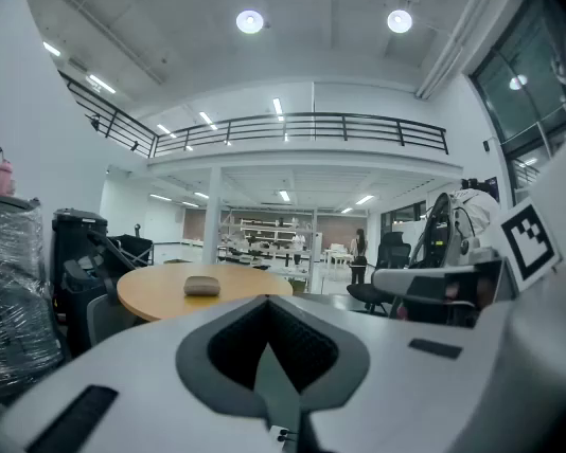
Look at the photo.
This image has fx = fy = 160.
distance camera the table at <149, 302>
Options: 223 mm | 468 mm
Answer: 468 mm
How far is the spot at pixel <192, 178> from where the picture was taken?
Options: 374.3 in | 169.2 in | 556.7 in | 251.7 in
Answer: 169.2 in
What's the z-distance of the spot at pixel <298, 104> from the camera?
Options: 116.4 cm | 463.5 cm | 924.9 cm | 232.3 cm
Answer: 463.5 cm
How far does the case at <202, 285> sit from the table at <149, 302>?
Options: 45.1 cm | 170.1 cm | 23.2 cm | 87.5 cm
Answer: 23.2 cm
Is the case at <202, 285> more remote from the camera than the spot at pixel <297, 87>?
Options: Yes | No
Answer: No
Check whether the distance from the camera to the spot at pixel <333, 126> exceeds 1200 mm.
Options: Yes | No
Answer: Yes
